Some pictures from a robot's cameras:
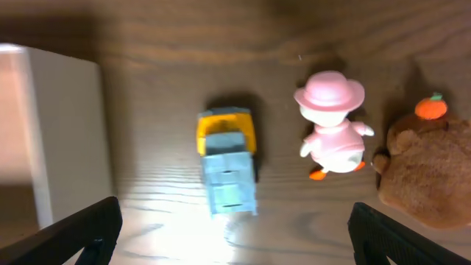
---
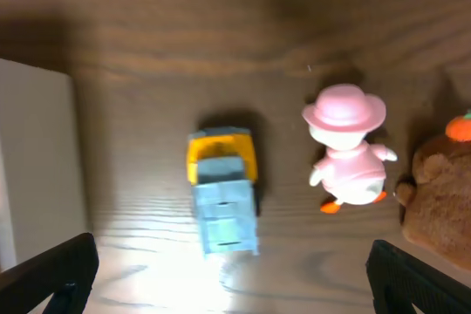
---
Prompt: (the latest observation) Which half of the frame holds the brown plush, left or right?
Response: Right.

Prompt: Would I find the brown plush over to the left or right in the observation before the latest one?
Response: Right.

